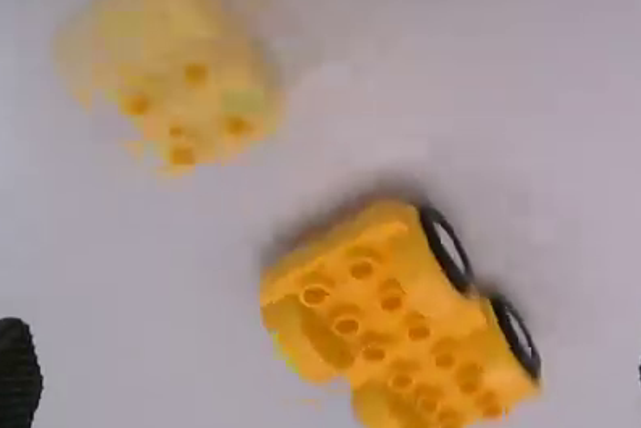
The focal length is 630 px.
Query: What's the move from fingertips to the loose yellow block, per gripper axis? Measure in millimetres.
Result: Left by 39mm / up by 19mm / forward by 73mm.
